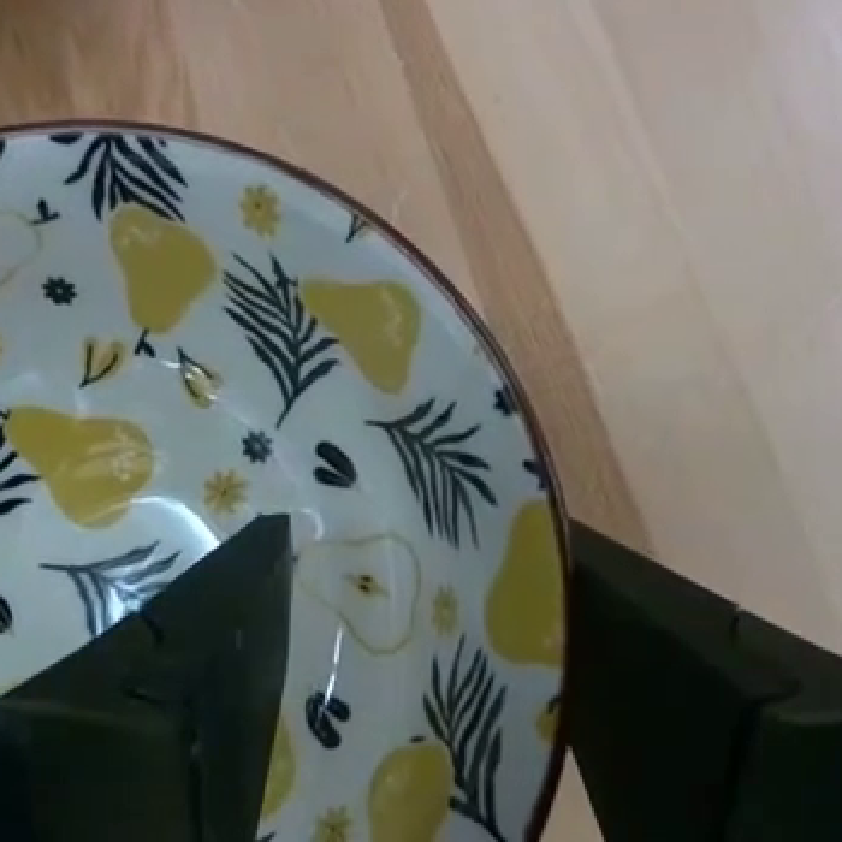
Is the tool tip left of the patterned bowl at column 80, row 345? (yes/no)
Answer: No
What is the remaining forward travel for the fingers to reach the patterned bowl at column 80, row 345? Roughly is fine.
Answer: Around 2 cm
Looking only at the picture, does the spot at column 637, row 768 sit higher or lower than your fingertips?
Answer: Lower
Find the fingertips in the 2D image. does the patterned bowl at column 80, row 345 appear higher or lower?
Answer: Higher
